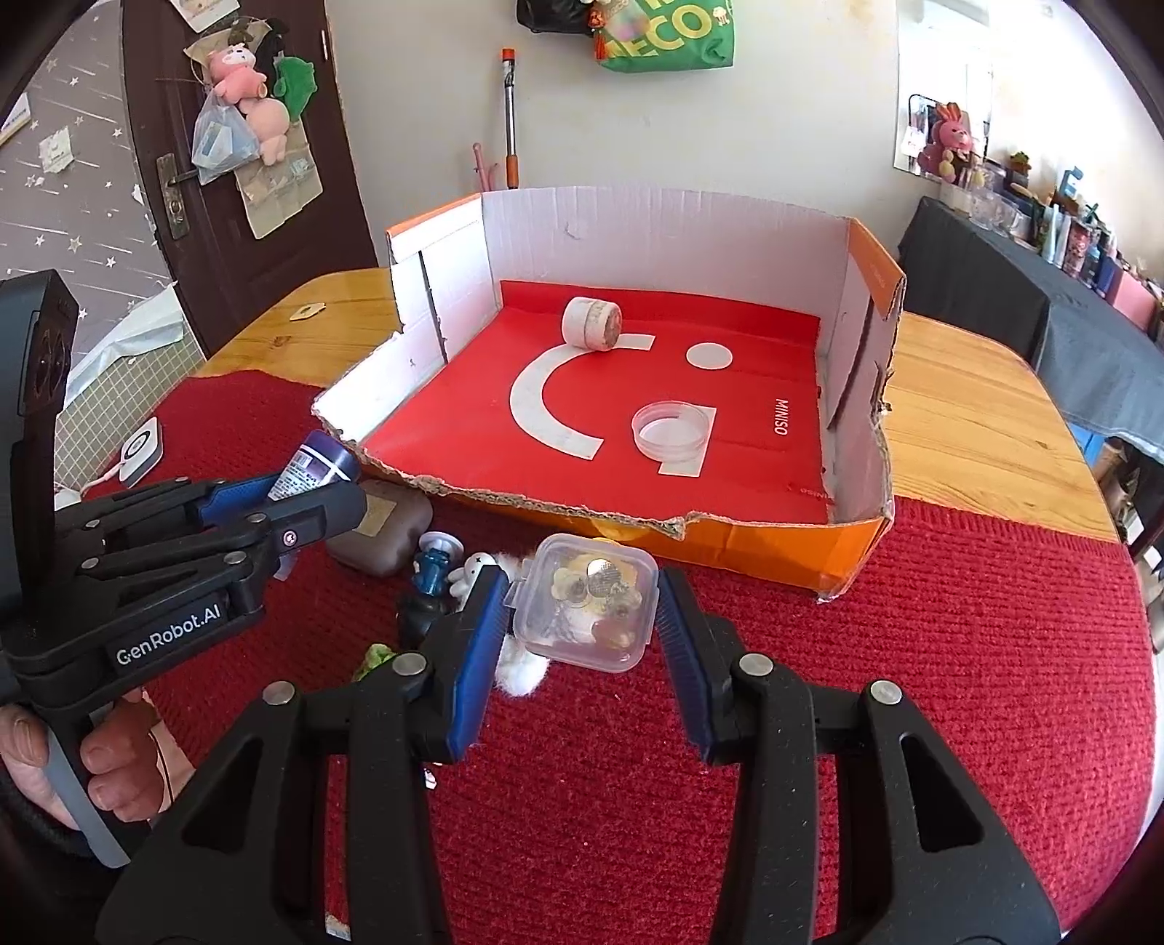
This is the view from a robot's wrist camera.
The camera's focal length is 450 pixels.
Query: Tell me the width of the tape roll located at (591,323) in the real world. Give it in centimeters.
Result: About 4.1 centimeters.
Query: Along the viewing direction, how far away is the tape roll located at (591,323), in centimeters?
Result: About 28.8 centimeters.
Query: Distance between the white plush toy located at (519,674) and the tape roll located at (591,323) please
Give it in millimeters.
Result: About 220 millimeters.
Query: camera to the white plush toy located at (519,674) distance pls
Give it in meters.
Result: About 0.151 meters.
